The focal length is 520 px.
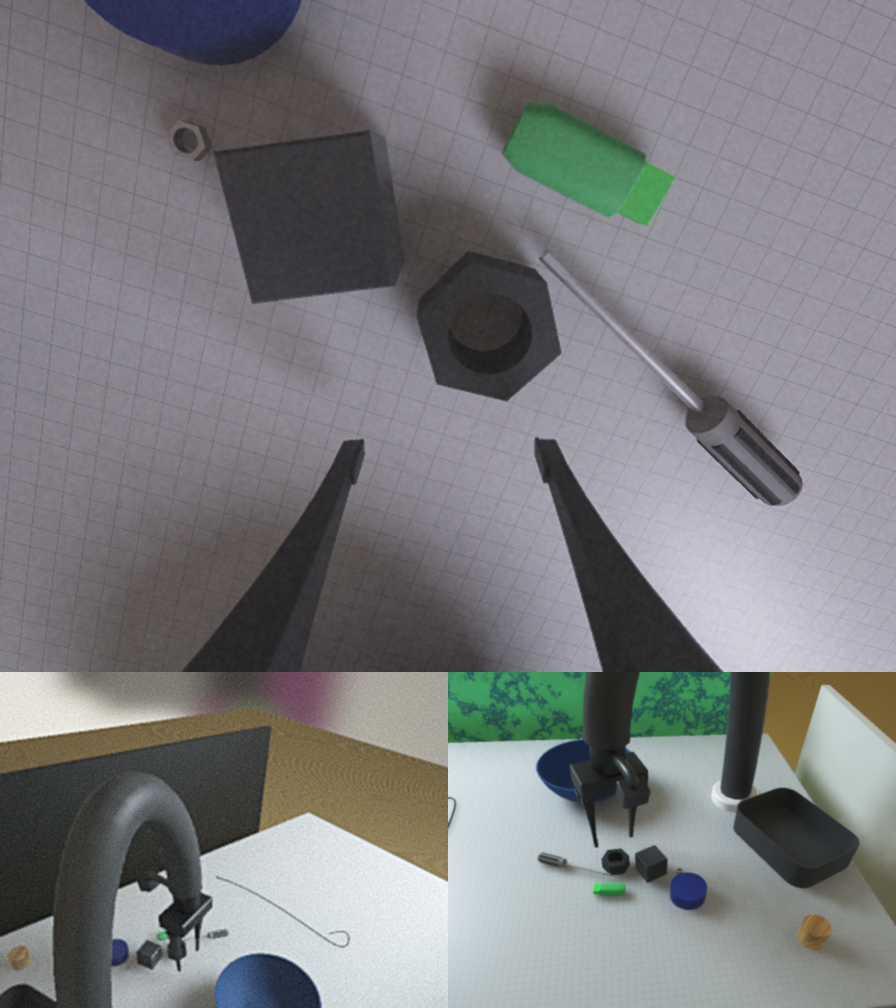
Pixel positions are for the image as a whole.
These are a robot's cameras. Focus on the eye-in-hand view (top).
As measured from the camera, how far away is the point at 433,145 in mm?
153

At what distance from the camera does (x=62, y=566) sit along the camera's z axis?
20.0cm

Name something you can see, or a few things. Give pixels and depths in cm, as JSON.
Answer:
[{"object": "block", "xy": [313, 216], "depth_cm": 12.3}, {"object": "plug", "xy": [585, 164], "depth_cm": 14.2}, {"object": "nut", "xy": [504, 360], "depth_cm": 16.1}, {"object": "screwdriver", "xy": [702, 414], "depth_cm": 16.9}]

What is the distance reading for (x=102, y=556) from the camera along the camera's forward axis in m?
0.199

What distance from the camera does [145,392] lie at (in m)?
0.177

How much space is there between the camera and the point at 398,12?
142 millimetres

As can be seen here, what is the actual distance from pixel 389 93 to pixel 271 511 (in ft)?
0.497

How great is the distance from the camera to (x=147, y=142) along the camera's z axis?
0.152 metres

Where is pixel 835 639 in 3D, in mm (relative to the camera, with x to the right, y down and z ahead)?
(163, 127, 217)

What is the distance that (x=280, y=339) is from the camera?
0.172m

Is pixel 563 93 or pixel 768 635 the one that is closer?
pixel 563 93

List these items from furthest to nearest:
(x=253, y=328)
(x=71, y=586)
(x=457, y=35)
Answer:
1. (x=71, y=586)
2. (x=253, y=328)
3. (x=457, y=35)

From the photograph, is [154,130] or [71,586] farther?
[71,586]

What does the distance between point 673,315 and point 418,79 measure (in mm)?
109

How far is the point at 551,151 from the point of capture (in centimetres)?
14.1

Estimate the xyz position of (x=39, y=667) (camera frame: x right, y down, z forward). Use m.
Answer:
(-0.172, 0.139, 0.217)

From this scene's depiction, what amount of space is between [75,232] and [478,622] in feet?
0.668

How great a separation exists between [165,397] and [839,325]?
0.754 feet
